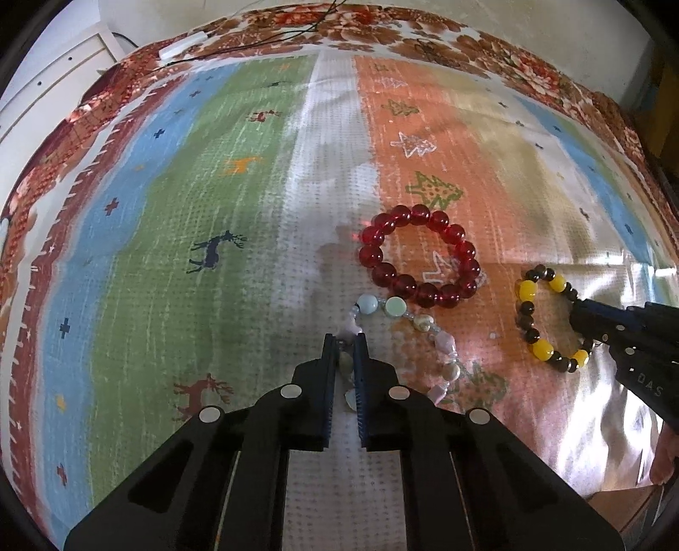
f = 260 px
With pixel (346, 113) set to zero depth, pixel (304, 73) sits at 50 millimetres.
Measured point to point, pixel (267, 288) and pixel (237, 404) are 61 millimetres apart.
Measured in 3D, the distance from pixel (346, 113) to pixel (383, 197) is 123 millimetres.
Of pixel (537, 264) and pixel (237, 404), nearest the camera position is pixel (237, 404).
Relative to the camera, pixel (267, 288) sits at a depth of 130 millimetres.
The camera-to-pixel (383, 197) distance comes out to 167 millimetres.
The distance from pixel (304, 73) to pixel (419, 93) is 156 millimetres.
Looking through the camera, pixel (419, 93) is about 258 millimetres away.
